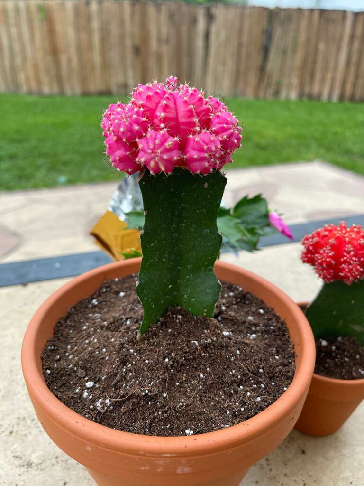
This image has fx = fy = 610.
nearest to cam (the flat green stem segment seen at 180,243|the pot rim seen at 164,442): the pot rim
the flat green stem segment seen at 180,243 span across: 4.1 cm
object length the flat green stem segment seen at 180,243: 8.7 cm
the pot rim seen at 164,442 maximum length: 13.3 cm
